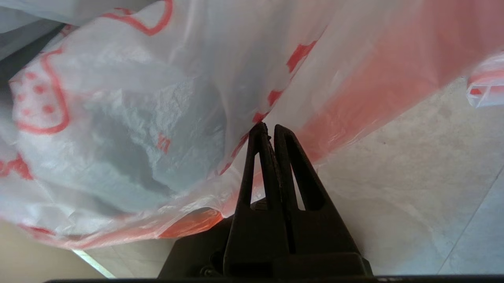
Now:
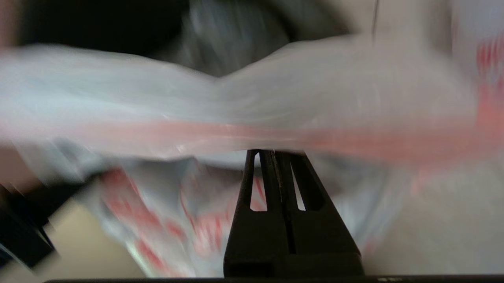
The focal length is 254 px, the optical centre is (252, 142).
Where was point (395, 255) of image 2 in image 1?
[365, 209]
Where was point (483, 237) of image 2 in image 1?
[437, 175]
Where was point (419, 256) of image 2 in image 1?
[385, 205]
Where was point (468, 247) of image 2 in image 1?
[425, 187]
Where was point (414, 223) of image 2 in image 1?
[379, 175]
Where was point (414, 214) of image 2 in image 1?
[379, 166]
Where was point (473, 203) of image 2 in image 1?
[427, 145]
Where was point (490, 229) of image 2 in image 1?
[441, 167]
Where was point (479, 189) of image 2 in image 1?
[431, 131]
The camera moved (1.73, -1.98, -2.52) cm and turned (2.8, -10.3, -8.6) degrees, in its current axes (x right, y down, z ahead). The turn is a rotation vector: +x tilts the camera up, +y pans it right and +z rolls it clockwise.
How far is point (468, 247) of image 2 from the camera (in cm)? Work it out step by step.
In image 1: (425, 187)
Lens distortion: small
Without the rotation = (425, 187) rotated by (-2.8, 10.3, 8.6) degrees = (493, 242)
Disparity in x = 493 - 468 = 25 px
Pixels from centre = 493 - 252 = 241 px
Depth = (focal length * move right - pixels from centre * move ahead) / disparity = (254 * 1.73 - 241 * (-2.52)) / 25 = (439.42 - (-607.32)) / 25 = 1046.74 / 25 = 41.9 cm
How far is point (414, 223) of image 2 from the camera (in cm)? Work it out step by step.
In image 1: (379, 175)
Lens distortion: small
Without the rotation = (379, 175) rotated by (-2.8, 10.3, 8.6) degrees = (435, 217)
Disparity in x = 435 - 414 = 21 px
Pixels from centre = 435 - 252 = 183 px
Depth = (focal length * move right - pixels from centre * move ahead) / disparity = (254 * 1.73 - 183 * (-2.52)) / 21 = (439.42 - (-461.16)) / 21 = 900.58 / 21 = 42.9 cm
